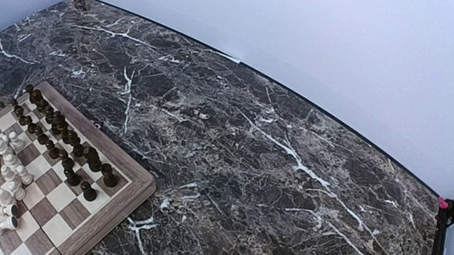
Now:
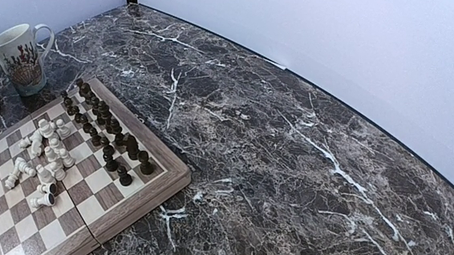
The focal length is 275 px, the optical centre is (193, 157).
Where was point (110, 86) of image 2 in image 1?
[61, 89]
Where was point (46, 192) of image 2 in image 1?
[8, 214]
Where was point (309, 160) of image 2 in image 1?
[271, 158]
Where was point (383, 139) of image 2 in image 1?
[341, 131]
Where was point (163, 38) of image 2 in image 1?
[112, 34]
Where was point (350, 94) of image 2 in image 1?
[306, 87]
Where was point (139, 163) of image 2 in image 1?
[101, 175]
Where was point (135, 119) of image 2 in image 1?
[92, 125]
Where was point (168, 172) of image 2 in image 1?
[133, 183]
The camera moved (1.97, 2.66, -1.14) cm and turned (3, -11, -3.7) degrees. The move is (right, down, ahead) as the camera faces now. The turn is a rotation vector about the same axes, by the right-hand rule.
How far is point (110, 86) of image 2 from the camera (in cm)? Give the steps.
In image 1: (61, 89)
Lens distortion: too large to triangulate
Depth by eye ≈ 51.2 cm
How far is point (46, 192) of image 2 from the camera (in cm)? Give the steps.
In image 1: (8, 214)
Lens distortion: too large to triangulate
Depth by eye ≈ 32.0 cm
